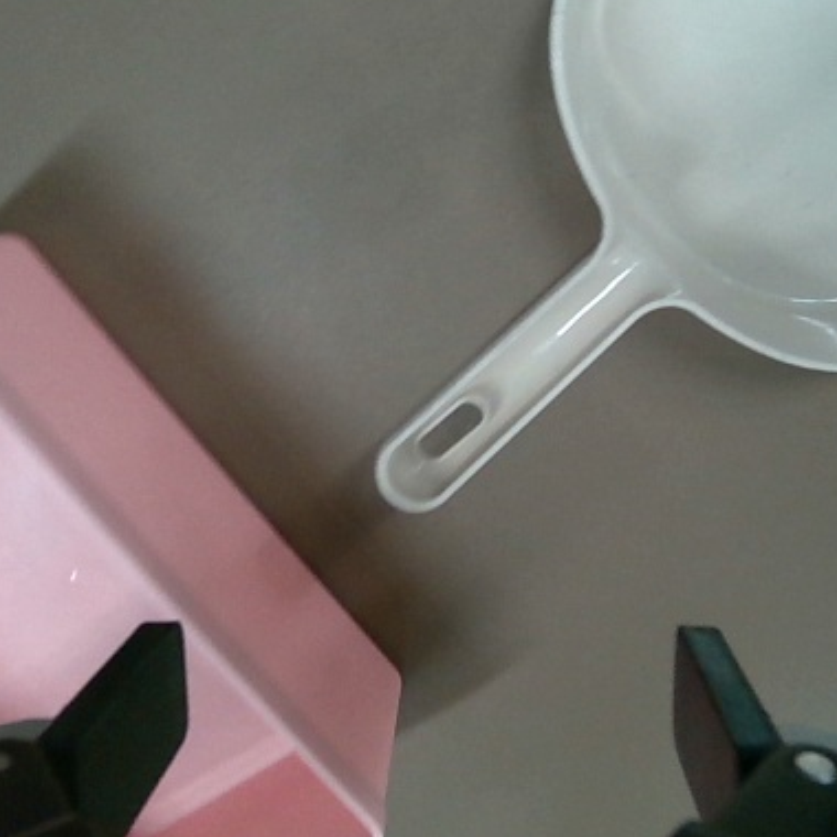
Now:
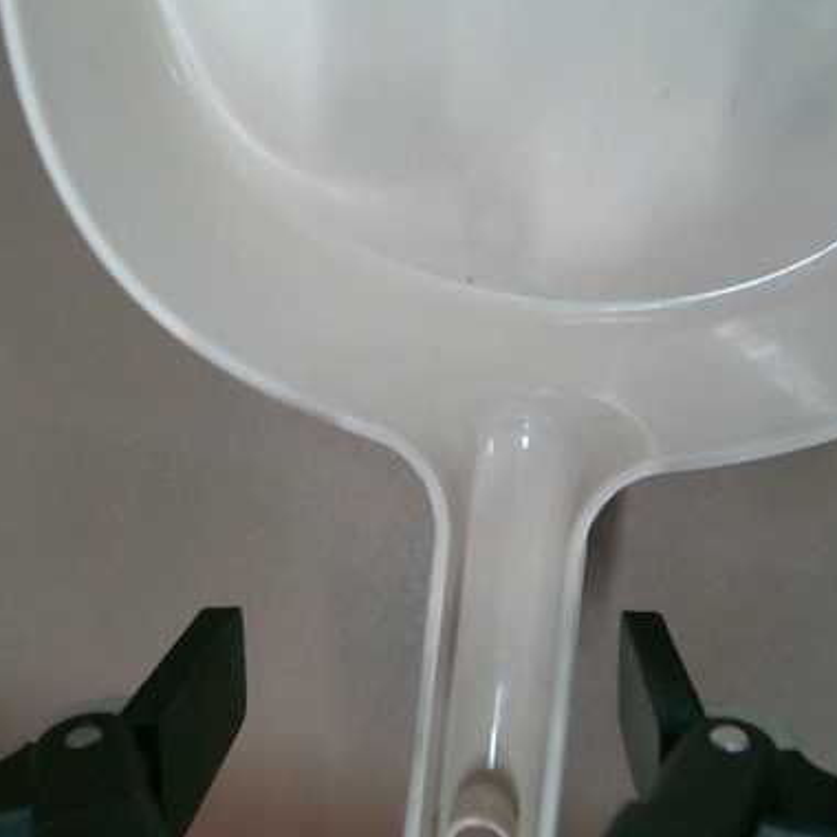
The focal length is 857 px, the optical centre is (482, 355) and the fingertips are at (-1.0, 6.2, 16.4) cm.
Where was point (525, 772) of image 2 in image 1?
[511, 404]
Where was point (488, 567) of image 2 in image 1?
[590, 293]
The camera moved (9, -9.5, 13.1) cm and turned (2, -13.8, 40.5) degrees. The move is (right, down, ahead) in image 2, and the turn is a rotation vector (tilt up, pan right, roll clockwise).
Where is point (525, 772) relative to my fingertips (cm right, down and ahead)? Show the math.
Same point in image 1: (511, 404)
Lens distortion: small
Without the rotation = (511, 404) rotated by (-2, 13.8, -40.5) degrees = (743, 330)
Shift in y = 330 - 772 = -442 px
Pixels from centre = 330 - 355 = -25 px
Depth = (focal length * move down - pixels from centre * move ahead) / shift = (857 * (-9.5) - (-25) * 13.1) / (-442) = (-8141.5 - (-327.5)) / (-442) = -7814 / (-442) = 17.7 cm
Right of the camera = (x - centre x) * depth / focal length = (525 - 482) * 17.7 / 857 = 0.9 cm
Down from the camera = (y - centre y) * depth / focal length = (772 - 355) * 17.7 / 857 = 8.6 cm
From the fingertips = (right, down, depth) - fingertips = (0.9, 8.6, 17.7) - (-1.0, 6.2, 16.4) = (1.9, 2.4, 1.3) cm
Would the fingertips close on that exact spot? no
